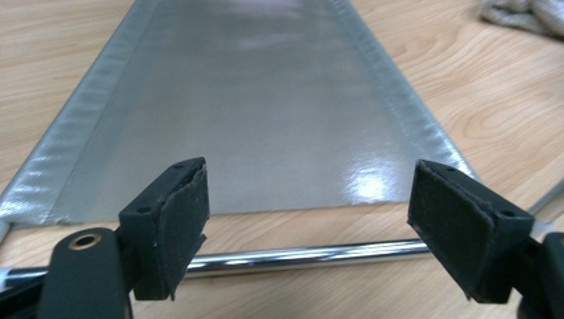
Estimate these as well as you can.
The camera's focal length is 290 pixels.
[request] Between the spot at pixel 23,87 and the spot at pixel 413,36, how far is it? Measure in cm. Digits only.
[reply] 38.4
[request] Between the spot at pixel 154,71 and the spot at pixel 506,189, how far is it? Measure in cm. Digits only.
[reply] 28.3
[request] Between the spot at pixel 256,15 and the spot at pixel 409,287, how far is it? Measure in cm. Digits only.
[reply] 33.4
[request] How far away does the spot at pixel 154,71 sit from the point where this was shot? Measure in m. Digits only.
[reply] 0.255
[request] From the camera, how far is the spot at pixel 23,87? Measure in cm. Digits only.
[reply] 22.9
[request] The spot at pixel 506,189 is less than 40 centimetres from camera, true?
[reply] Yes.
